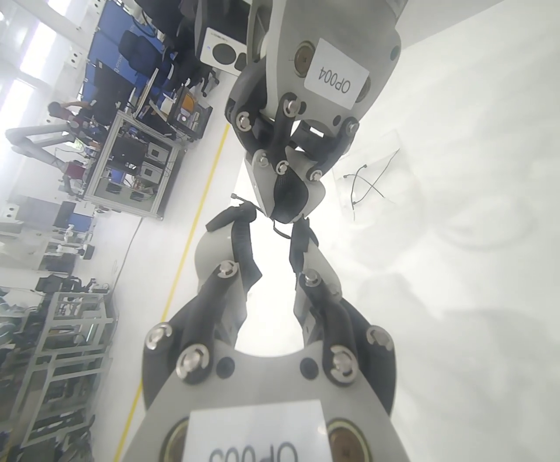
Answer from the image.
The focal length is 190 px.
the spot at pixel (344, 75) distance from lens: 9.7 cm
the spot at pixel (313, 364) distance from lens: 6.2 cm
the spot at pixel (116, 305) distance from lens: 343.5 cm
